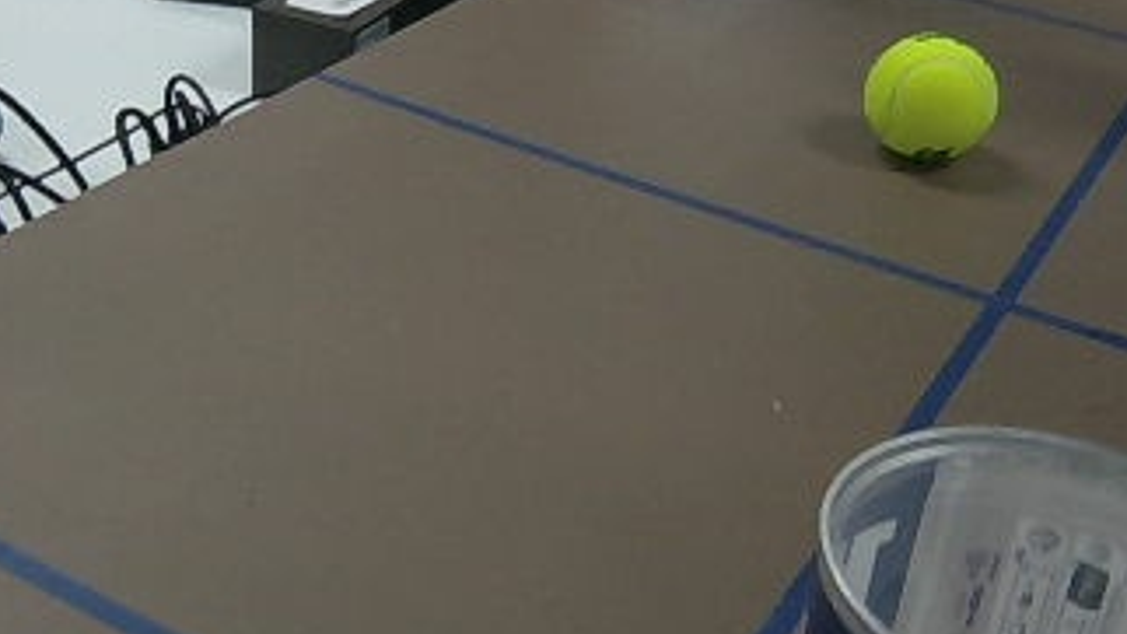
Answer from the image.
If the yellow-green tennis ball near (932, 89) were pushed a little toward the right edge of the frame, would it get farther from the centre?
Answer: Yes.
Which side of centre, left or right, is the only one the yellow-green tennis ball is absent from?
Answer: Left.
